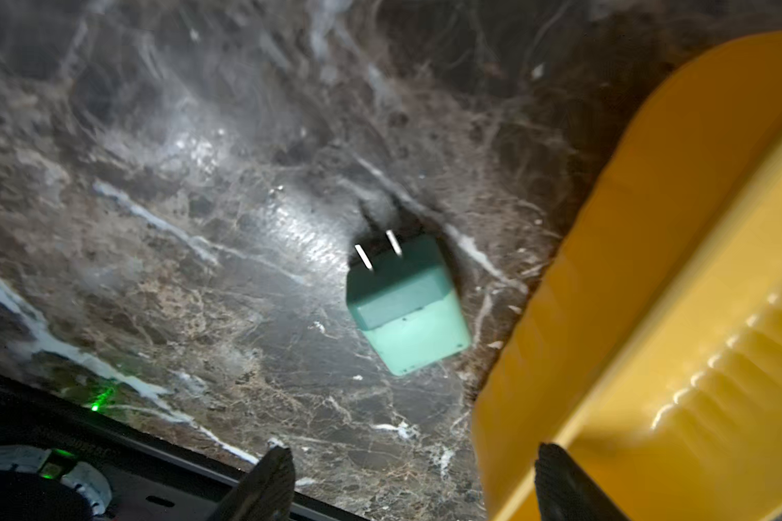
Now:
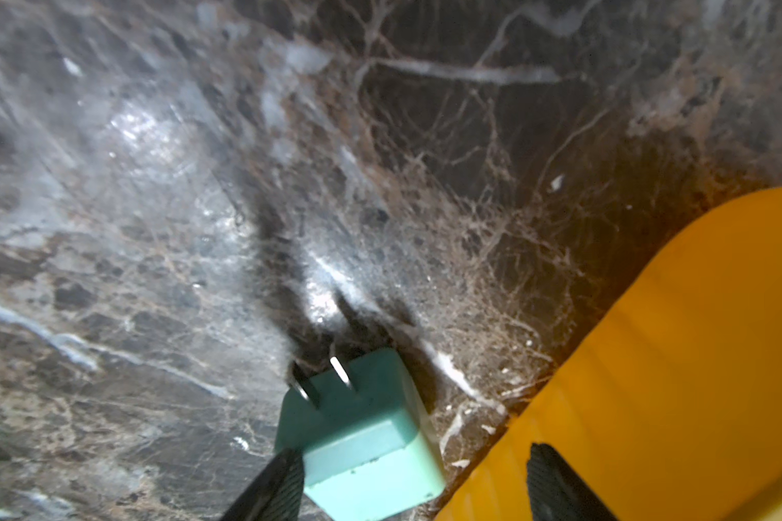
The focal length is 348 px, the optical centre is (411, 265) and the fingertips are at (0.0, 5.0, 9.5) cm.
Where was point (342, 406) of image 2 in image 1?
[394, 268]
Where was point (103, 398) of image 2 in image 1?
[223, 289]
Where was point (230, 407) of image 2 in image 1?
[309, 294]
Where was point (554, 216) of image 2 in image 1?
[540, 102]
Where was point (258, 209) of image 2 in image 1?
[315, 123]
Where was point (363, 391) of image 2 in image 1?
[409, 258]
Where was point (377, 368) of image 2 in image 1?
[415, 245]
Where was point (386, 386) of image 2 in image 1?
[426, 254]
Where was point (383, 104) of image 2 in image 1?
[395, 26]
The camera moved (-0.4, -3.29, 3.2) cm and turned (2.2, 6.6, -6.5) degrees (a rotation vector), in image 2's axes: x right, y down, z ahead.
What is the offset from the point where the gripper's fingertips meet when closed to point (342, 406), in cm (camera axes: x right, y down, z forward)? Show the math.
Match in image 1: (394, 268)
Lens distortion: small
Corrected for the turn = (394, 268) rotated by (-2.2, -6.6, 6.5) degrees = (352, 277)
Shift in y = 277 − 406 = -129 px
Pixels from centre = 277 − 265 = 12 px
Depth = (focal length × move down − pixels from centre × move ahead) ÷ shift = (348 × (-3.29) − 12 × 3.2) ÷ (-129) = (-1144.92 − 38.4) ÷ (-129) = -1183.32 ÷ (-129) = 9.2 cm
Right of the camera ≈ -1.8 cm
Down from the camera ≈ 3.5 cm
Offset = (right, down, depth) − fingertips = (-1.8, 3.5, 9.2) − (0.0, 5.0, 9.5) = (-1.8, -1.5, -0.3) cm
Is that point where the fingertips would close? maybe
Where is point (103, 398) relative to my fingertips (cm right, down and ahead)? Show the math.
Match in image 1: (223, 289)
Lens distortion: small
Corrected for the turn = (223, 289) rotated by (-2.2, -6.6, 6.5) degrees = (165, 279)
Shift in y = 279 − 398 = -119 px
Pixels from centre = 279 − 265 = 14 px
Depth = (focal length × move down − pixels from centre × move ahead) ÷ shift = (348 × (-3.29) − 14 × 3.2) ÷ (-119) = (-1144.92 − 44.8) ÷ (-119) = -1189.72 ÷ (-119) = 10.0 cm
Right of the camera ≈ -8.9 cm
Down from the camera ≈ 3.6 cm
Offset = (right, down, depth) − fingertips = (-8.9, 3.6, 10.0) − (0.0, 5.0, 9.5) = (-8.9, -1.4, 0.5) cm
Is that point where the fingertips would close? no
